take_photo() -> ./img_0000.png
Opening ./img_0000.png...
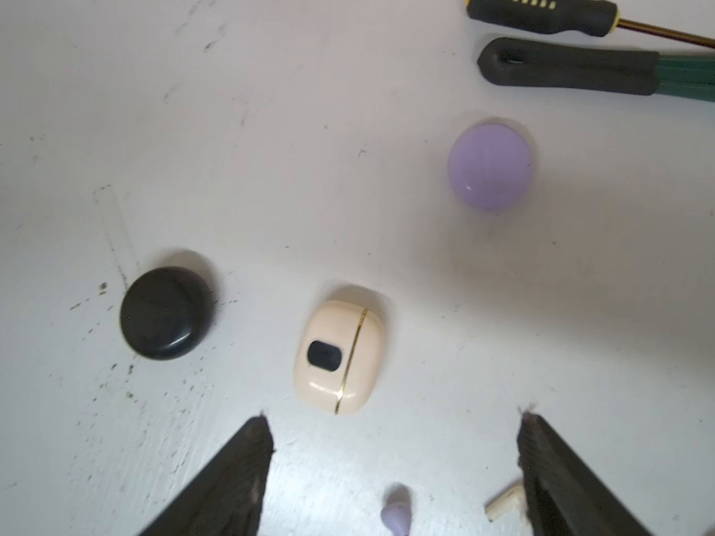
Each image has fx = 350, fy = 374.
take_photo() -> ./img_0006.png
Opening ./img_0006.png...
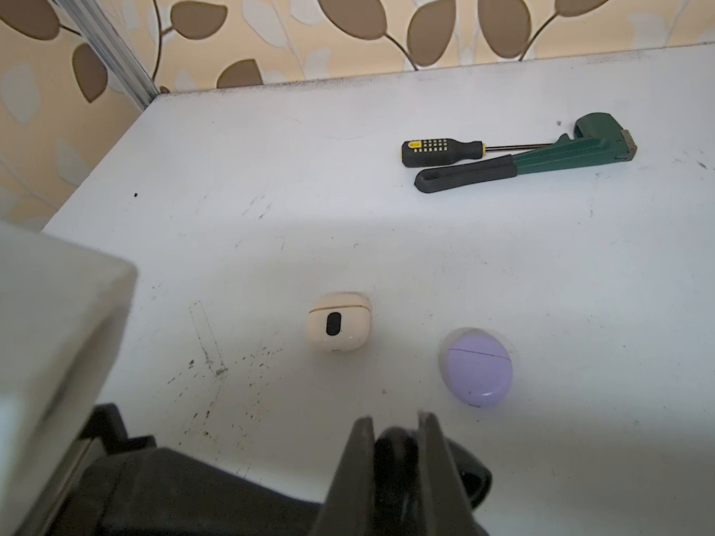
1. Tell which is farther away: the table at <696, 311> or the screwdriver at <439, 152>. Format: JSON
{"estimate": "screwdriver"}
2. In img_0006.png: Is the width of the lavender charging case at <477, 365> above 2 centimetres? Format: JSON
{"estimate": true}
